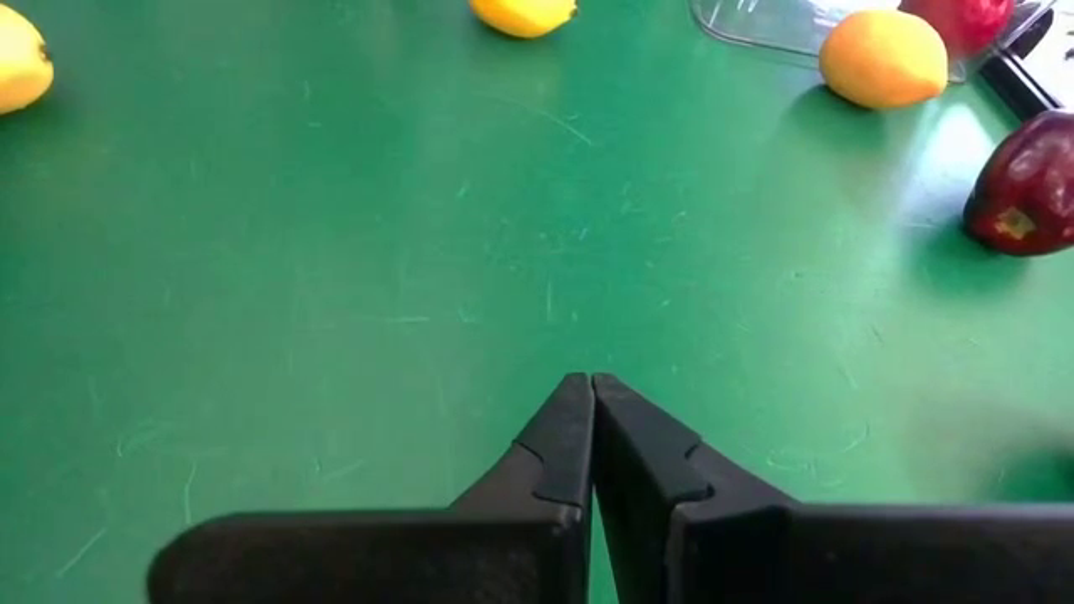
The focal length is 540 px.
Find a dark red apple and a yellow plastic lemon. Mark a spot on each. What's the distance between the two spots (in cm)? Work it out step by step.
Dark red apple: at (1019, 207), depth ≈ 28.3 cm
Yellow plastic lemon: at (24, 56), depth ≈ 22.3 cm
Difference in the image plane ≈ 46.9 cm
Depth difference = 28.3 − 22.3 = 6.0 cm
Distance = √(difference in the image plane² + depth difference²) = √(46.9² + 6.0²) = 47.3 cm
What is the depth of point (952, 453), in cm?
22.9
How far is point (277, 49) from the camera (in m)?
0.302
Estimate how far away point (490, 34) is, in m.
0.349
